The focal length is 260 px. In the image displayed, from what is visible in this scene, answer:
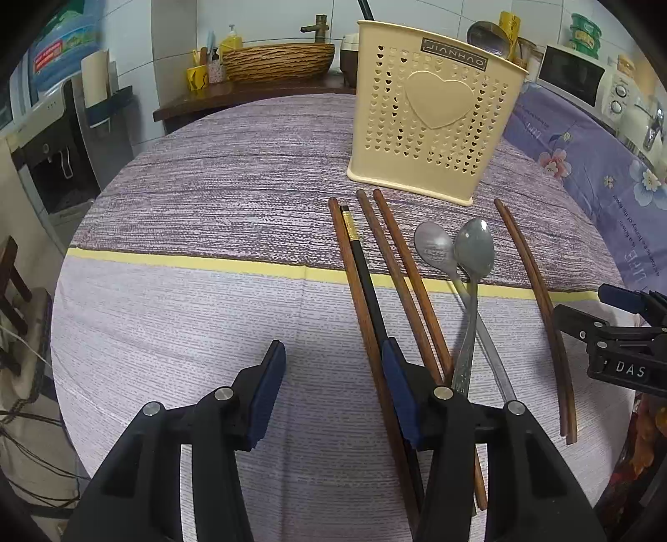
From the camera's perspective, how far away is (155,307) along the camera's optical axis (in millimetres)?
137

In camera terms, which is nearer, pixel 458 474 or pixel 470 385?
pixel 458 474

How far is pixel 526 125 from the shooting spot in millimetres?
604

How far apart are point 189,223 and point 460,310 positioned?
0.217 meters

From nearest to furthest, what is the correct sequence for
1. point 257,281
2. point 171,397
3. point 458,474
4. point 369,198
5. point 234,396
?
point 458,474 → point 234,396 → point 171,397 → point 257,281 → point 369,198

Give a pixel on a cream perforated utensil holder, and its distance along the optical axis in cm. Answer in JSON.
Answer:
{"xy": [434, 121], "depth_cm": 17.0}

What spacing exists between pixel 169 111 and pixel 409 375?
0.892 m

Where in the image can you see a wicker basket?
(277, 61)

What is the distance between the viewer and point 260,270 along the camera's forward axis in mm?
161

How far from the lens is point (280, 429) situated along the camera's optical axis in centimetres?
10.4

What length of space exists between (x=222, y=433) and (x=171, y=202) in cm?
22.4

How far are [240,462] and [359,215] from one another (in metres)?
0.188

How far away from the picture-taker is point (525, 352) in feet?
0.438

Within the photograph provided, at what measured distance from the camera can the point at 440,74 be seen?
135 millimetres

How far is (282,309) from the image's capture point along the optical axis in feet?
0.476

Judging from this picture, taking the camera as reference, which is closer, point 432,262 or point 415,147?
point 432,262

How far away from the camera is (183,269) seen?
157 millimetres

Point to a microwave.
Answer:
[573, 75]

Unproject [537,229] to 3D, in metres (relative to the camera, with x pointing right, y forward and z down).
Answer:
(0.235, 0.222, -0.058)

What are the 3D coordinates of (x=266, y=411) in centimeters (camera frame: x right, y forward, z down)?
(-2.4, 7.9, 4.6)
